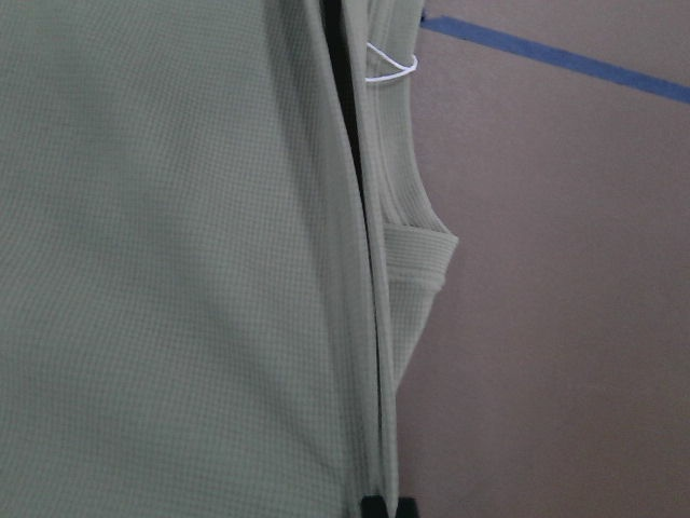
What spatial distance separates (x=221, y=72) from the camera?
21.5cm

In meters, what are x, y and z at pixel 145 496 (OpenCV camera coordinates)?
(-0.071, 0.084, 0.174)

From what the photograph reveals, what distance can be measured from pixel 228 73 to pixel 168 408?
0.139 meters

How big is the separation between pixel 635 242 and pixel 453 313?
0.103m

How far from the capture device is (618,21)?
0.879 feet

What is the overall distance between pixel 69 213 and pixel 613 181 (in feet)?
0.810

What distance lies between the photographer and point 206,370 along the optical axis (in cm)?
18.7

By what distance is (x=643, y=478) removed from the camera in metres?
0.220

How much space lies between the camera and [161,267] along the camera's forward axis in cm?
19.3

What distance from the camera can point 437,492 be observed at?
201mm

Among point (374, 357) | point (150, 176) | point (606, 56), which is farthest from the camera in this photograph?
point (606, 56)

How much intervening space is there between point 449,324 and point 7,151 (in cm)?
19.1

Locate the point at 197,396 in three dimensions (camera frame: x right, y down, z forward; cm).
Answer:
(-5.5, 5.1, 18.4)

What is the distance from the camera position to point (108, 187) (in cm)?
19.6

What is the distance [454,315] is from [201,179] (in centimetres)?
12.1

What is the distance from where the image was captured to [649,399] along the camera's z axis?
0.228 m

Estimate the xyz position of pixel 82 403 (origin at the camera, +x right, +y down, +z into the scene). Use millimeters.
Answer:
(-94, 52, 178)

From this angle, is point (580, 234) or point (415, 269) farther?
point (580, 234)

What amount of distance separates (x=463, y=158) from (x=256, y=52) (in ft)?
0.344

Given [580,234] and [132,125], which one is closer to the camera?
[132,125]

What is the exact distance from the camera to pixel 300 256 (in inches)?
8.00

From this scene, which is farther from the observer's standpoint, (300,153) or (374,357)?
(300,153)

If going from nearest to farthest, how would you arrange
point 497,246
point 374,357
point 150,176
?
point 374,357 < point 150,176 < point 497,246
